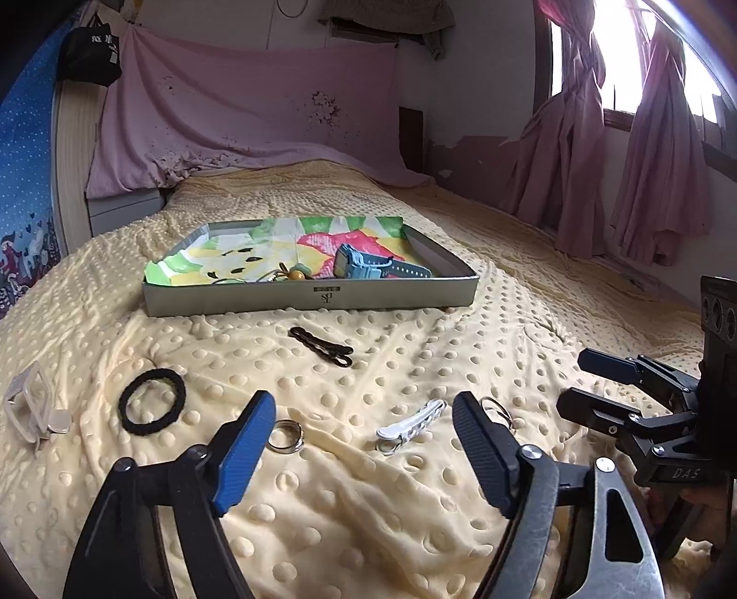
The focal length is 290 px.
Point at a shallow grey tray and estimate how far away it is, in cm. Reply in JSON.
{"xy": [454, 288], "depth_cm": 28.2}
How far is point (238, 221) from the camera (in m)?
0.421
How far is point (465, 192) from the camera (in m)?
1.363
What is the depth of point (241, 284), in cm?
22.3
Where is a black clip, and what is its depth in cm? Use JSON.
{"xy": [334, 352], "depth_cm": 20.8}
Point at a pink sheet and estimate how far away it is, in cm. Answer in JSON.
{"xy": [188, 107], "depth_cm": 91.8}
